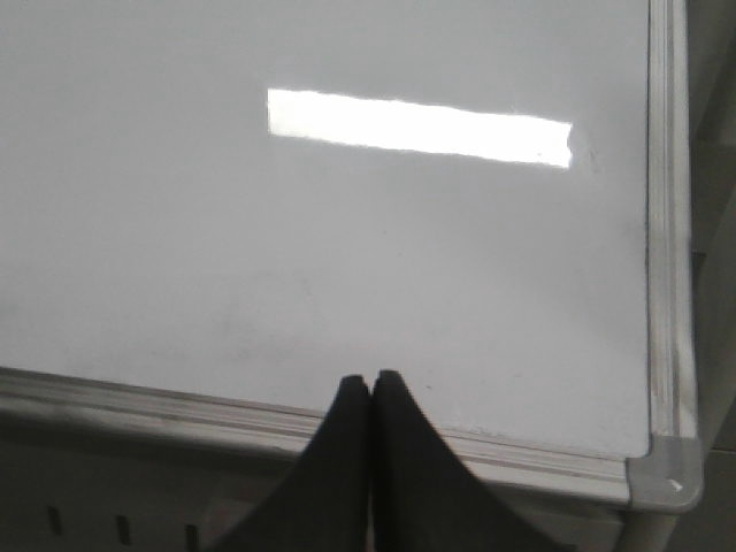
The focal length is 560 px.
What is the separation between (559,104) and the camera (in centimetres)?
28.6

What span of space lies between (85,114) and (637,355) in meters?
0.28

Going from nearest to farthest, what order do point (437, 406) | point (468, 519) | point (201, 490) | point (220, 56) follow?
point (468, 519) < point (437, 406) < point (201, 490) < point (220, 56)

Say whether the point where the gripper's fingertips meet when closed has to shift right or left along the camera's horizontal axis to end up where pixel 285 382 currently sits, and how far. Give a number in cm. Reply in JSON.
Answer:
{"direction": "left", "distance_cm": 3.8}

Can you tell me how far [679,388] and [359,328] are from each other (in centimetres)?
13.9

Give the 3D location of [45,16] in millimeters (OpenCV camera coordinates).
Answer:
(-165, -125, 286)

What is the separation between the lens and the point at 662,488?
0.23 m

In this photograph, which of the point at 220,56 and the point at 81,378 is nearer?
the point at 81,378

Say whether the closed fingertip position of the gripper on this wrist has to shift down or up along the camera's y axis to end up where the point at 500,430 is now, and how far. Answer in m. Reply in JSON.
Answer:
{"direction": "down", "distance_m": 0.038}

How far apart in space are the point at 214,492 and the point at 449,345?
129mm

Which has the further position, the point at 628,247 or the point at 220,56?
the point at 220,56

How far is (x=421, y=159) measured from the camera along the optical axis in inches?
10.84

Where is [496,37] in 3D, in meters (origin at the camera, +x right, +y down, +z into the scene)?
(0.064, -0.118, 0.295)

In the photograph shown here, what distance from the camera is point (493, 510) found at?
69mm

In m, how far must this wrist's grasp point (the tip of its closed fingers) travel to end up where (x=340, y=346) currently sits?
0.13

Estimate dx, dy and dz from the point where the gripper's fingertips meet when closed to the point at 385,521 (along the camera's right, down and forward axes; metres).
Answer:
(0.001, 0.007, -0.033)

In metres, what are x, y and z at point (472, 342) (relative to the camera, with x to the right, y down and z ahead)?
(0.044, 0.035, 0.250)

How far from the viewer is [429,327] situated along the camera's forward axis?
253 mm

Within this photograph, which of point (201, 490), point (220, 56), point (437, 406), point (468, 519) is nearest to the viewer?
point (468, 519)

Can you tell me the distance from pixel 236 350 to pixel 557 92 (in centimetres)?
20.2

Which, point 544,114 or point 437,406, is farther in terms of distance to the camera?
point 544,114

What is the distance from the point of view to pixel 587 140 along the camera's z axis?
281 millimetres

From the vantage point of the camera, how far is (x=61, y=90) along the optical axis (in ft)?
0.91

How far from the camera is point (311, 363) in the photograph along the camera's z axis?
0.25 m

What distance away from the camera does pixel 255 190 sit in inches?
10.56

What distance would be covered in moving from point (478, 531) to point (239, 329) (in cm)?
20.0

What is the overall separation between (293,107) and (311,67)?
2.4 centimetres
